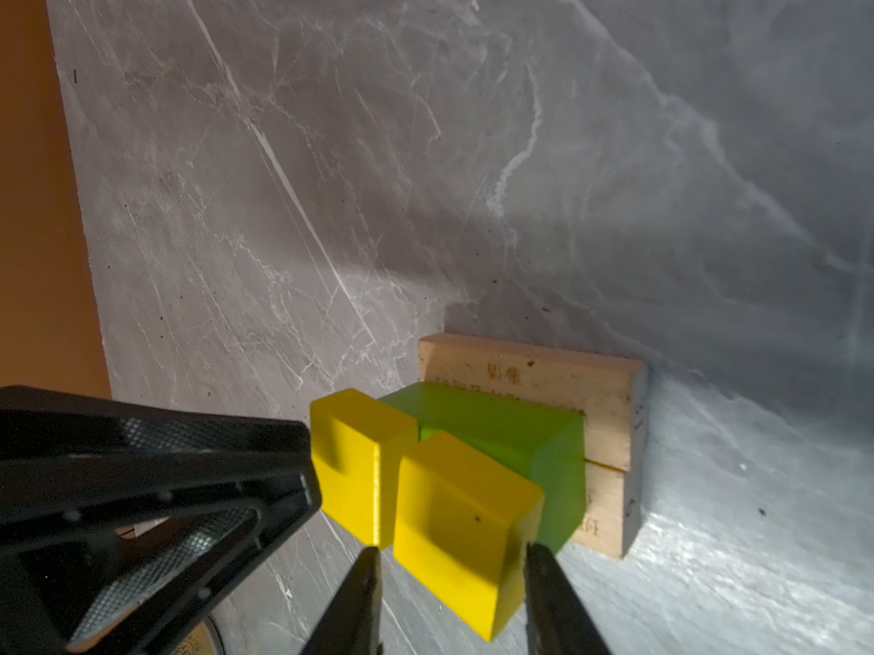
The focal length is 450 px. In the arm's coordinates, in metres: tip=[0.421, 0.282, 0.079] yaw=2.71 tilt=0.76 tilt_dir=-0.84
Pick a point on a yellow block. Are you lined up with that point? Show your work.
Yellow block: at (471, 507)
Where the gripper would land if lowered straight down: (461, 560)
Error right in the picture ≈ 0.003 m
Error up in the picture ≈ 0.013 m
Picture right, in the arm's axes = (cos(yaw), sin(yaw)) = (cos(2.71), sin(2.71)) = (-0.908, 0.418)
Picture up, in the arm's axes = (-sin(yaw), cos(yaw)) = (-0.418, -0.908)
Move = error right × picture right + error up × picture up = 0.003 × (-0.908, 0.418) + 0.013 × (-0.418, -0.908) = (-0.008, -0.011) m
Goal = tip + move = (0.421, 0.282) + (-0.008, -0.011) = (0.413, 0.271) m
Distance to move = √((-0.008)² + (-0.011)²) = 0.014 m
Lined up (within 0.02 m)? 0.014 < 0.02, so yes
